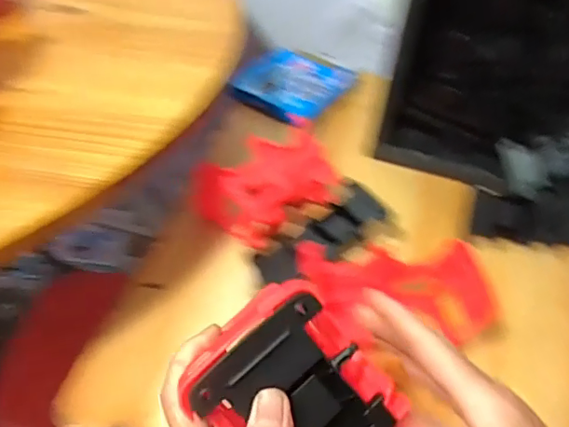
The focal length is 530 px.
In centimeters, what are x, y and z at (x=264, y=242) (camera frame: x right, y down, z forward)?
(-2.2, 3.2, 58.0)

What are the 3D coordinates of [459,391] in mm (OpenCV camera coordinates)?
(85, 86, 262)

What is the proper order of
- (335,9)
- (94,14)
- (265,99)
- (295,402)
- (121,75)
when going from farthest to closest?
(335,9) > (265,99) > (94,14) > (121,75) > (295,402)

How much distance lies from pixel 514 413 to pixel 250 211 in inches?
13.34

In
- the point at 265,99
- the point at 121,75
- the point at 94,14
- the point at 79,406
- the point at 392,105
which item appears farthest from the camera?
the point at 265,99

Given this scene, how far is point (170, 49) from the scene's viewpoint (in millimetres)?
519

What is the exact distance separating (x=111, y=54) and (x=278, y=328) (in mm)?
370

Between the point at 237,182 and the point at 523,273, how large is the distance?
0.322 metres

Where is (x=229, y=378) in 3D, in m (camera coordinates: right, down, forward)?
(-0.025, 0.074, 0.238)

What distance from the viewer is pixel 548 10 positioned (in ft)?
2.292

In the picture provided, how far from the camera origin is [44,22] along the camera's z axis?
52.9 centimetres

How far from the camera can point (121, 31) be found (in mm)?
536

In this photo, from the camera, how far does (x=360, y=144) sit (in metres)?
0.699

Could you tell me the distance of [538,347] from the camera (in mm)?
528

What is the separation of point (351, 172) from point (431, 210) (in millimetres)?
120

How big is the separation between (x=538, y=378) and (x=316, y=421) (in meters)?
0.339

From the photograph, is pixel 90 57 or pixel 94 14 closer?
pixel 90 57

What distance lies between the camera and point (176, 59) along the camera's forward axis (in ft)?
1.671

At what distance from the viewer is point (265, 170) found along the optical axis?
0.558 m

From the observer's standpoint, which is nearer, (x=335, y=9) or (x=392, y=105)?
(x=392, y=105)

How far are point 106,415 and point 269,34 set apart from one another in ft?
3.604

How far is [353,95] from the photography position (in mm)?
755
